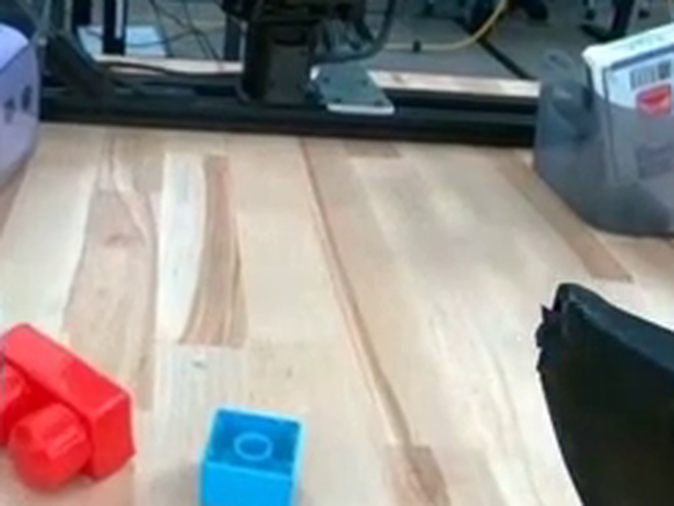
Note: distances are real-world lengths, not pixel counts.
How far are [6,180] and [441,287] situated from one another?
0.863 feet

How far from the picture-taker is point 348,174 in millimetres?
615

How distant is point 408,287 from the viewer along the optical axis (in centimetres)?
48.6

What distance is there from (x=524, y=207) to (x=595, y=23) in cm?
406.7

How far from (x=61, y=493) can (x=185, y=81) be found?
1.420 feet

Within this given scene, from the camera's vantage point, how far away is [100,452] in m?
0.317

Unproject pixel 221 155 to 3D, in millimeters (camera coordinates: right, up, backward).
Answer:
(-82, 68, -618)

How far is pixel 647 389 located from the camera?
9.1 cm

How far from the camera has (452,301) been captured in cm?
47.7

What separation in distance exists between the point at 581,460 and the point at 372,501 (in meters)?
0.245

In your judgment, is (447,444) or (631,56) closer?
(447,444)

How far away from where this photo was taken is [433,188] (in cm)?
61.3

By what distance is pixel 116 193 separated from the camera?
1.775 feet

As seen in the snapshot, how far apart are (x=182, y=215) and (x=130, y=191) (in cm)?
4.7

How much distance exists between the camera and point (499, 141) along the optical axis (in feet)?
2.290

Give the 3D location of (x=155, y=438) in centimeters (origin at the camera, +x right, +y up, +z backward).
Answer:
(-7.2, -7.2, -34.9)

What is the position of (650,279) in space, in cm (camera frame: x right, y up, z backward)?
(17.2, -1.3, -53.1)

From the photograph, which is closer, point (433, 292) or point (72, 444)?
point (72, 444)

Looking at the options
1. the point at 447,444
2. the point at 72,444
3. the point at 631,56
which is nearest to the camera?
the point at 72,444

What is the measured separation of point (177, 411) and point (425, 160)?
340mm

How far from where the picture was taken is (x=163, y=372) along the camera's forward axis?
0.388 metres

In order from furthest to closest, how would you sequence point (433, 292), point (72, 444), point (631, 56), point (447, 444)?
point (631, 56), point (433, 292), point (447, 444), point (72, 444)

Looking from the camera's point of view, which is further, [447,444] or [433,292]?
[433,292]
